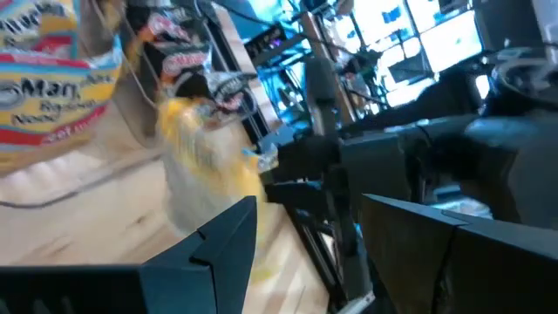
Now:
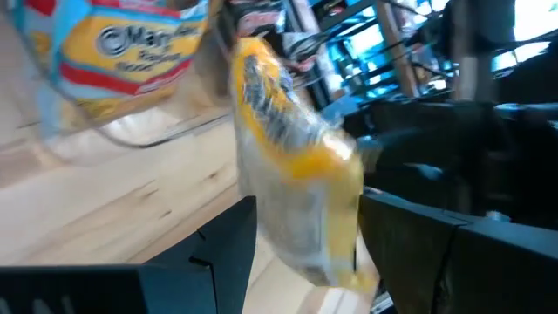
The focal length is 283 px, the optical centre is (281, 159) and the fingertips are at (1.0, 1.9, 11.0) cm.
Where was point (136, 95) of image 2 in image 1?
[41, 145]
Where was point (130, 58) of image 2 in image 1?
[29, 110]
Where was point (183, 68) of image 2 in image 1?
[98, 114]
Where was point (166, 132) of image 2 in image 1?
[83, 178]
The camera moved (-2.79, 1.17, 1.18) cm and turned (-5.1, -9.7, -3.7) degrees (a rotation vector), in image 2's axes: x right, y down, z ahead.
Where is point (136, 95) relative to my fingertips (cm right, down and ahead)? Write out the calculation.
Match in image 1: (41, 145)
Lens distortion: small, but the point shifts too little to triangulate reliably
Depth ≈ 24.6 cm
Right of the camera = (x - centre x) * depth / focal length = (136 - 281) * 24.6 / 283 = -12.6 cm
Down from the camera = (y - centre y) * depth / focal length = (95 - 159) * 24.6 / 283 = -5.6 cm
From the fingertips = (right, down, depth) - fingertips = (-12.6, -5.6, 24.6) - (1.0, 1.9, 11.0) = (-13.6, -7.5, 13.6) cm
Between the fingers? no
